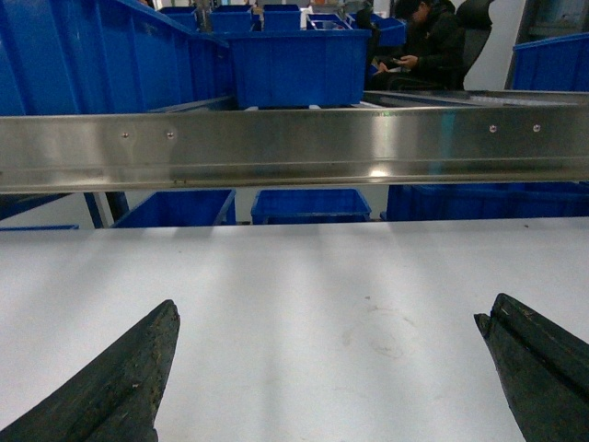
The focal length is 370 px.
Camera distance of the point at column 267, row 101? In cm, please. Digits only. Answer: 92.7
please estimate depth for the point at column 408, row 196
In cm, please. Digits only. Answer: 94.4
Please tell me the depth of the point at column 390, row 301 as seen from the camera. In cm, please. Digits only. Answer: 42.1
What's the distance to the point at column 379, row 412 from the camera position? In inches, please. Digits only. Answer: 12.0
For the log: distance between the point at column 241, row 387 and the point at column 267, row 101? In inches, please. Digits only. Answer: 29.8
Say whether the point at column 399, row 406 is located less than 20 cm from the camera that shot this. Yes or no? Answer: no
